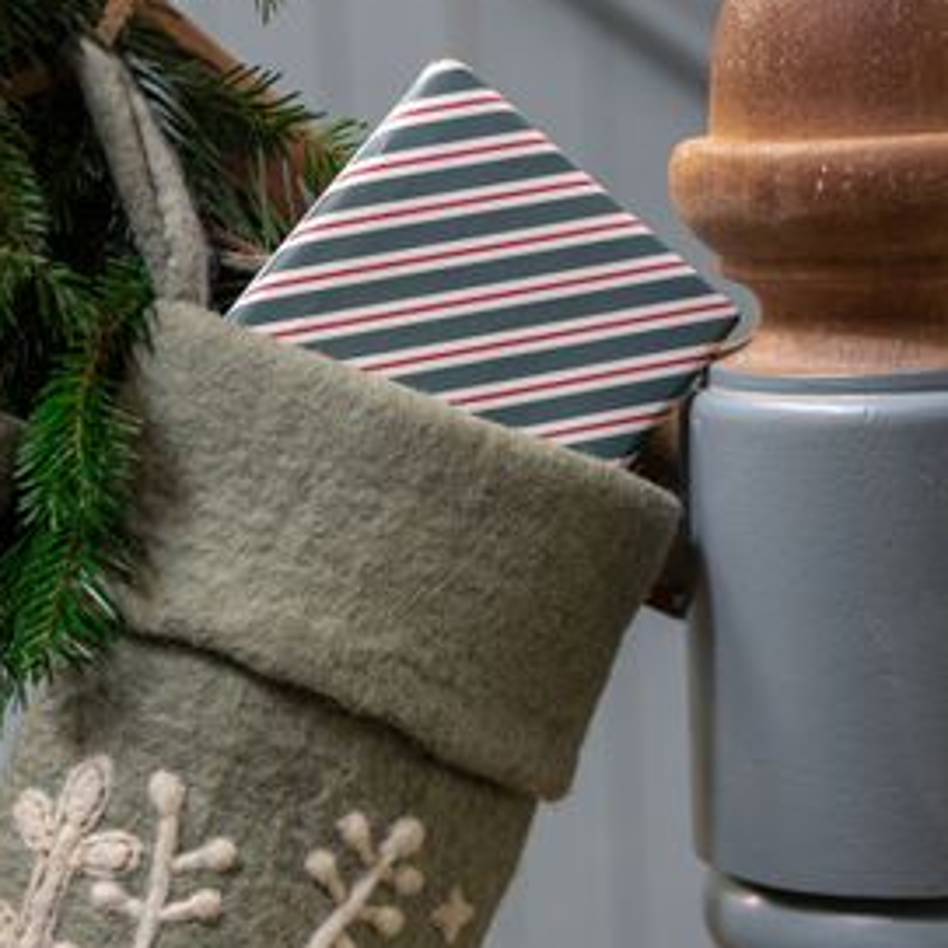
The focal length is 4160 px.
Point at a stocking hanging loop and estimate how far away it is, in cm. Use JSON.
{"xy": [145, 176], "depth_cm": 134.4}
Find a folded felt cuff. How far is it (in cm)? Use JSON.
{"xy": [386, 550], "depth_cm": 129.9}
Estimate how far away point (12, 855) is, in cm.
134.3
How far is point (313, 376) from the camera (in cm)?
129.9
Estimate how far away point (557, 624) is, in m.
1.317
